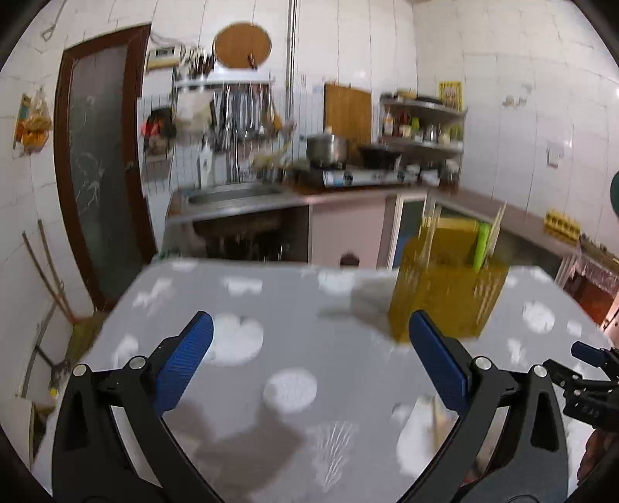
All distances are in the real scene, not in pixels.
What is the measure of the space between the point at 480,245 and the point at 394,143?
1.736 m

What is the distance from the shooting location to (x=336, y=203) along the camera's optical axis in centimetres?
116.8

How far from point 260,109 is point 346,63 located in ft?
2.654

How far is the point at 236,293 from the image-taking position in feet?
1.317

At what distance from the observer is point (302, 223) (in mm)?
1138

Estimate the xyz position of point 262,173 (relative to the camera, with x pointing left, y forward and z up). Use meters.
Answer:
(0.290, 1.404, 0.451)

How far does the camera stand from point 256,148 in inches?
53.25

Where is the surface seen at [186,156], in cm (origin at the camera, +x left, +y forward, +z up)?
(72.0, 119.8, 52.4)

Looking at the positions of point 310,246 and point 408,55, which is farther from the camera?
point 408,55

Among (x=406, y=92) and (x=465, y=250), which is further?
(x=406, y=92)

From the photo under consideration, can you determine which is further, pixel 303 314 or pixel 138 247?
pixel 138 247

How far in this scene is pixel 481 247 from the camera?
0.301 m

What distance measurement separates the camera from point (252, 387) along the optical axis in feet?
0.786

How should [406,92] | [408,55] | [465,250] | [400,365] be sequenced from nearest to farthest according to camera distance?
1. [400,365]
2. [465,250]
3. [406,92]
4. [408,55]

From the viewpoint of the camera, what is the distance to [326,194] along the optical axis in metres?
1.098

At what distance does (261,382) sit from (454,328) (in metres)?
0.275

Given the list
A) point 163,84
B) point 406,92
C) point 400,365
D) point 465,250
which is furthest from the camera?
point 406,92

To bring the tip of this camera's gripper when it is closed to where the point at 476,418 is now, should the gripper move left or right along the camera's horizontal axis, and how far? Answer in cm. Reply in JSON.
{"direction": "right", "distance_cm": 4.5}

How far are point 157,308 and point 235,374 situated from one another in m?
0.192

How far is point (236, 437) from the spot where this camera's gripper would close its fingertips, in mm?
182

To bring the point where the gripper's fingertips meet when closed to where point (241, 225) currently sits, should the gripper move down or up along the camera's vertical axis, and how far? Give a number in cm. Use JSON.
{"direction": "up", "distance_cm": 12.6}

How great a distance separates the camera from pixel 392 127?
5.605ft

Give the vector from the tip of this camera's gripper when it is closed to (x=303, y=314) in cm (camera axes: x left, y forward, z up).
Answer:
(0.9, 23.3, -7.2)

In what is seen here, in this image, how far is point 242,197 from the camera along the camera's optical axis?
1.037 meters

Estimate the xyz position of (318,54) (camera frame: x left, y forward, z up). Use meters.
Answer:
(-0.068, 1.281, 1.346)

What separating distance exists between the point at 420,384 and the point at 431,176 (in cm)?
177.1

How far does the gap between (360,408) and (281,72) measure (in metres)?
1.664
